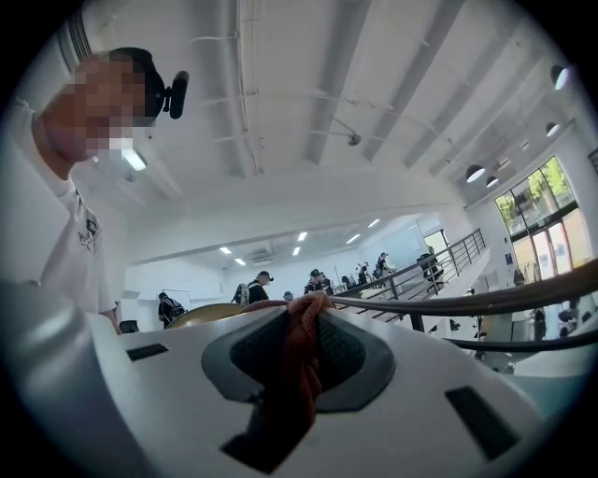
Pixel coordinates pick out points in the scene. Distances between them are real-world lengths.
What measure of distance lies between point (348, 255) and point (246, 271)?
15.426 ft

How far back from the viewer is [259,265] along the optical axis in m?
5.903

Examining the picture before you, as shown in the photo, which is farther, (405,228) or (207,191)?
(405,228)

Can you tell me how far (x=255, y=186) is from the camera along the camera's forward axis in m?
2.441

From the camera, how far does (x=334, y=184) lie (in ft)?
8.946

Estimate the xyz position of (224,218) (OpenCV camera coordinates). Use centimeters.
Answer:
(-126.1, -32.5, 216.7)

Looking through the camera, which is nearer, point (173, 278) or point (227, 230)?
point (227, 230)

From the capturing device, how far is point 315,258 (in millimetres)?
6262

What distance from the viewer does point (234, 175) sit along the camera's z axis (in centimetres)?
245.4

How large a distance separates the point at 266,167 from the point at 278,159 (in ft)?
0.948

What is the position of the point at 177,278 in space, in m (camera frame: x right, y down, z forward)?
(-3.450, 1.126, 3.114)

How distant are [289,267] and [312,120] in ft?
17.200

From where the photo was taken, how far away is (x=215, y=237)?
80.52 inches

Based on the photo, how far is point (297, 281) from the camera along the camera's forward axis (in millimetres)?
5886

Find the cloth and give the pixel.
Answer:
[299, 374]

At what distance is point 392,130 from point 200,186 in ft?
13.499

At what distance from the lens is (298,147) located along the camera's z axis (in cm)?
238.1
